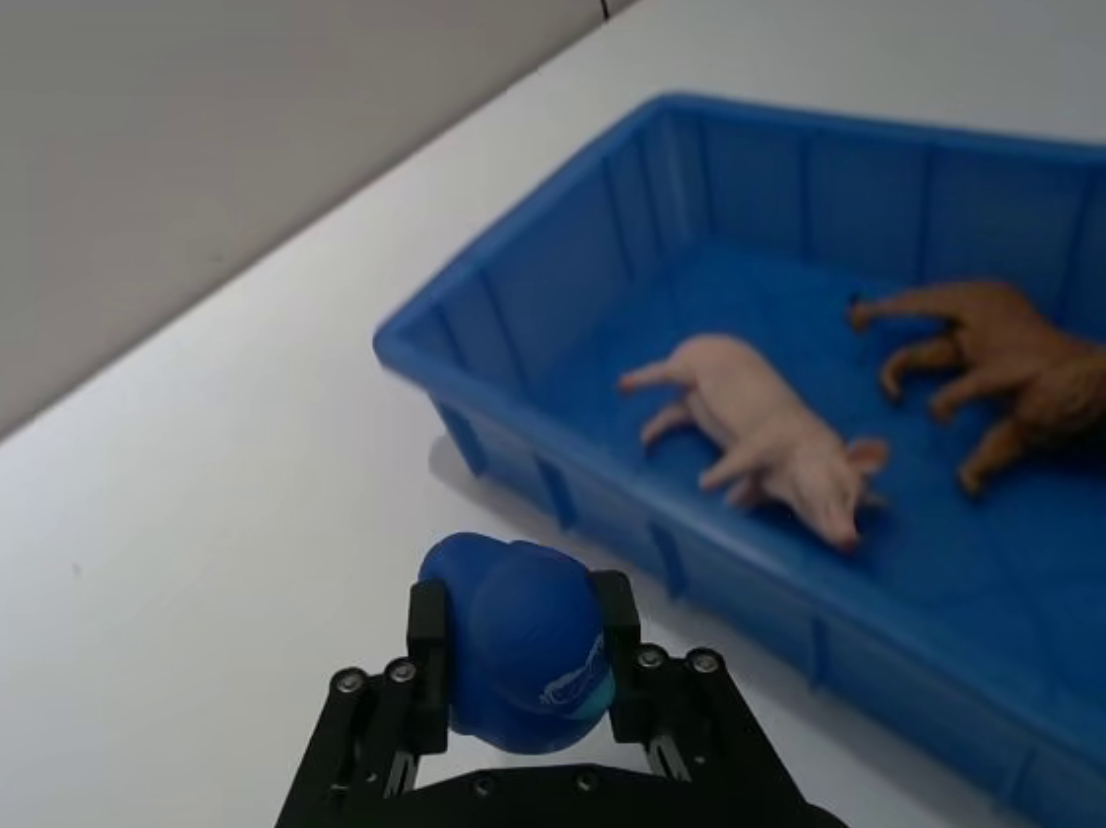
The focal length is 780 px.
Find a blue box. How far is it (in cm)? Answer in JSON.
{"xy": [740, 219], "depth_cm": 33.4}
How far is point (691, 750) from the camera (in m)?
0.137
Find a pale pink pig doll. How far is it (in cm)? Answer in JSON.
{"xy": [783, 454], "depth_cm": 23.1}
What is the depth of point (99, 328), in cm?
44.0
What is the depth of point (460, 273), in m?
0.274
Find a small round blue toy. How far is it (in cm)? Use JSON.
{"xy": [535, 687], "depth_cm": 15.2}
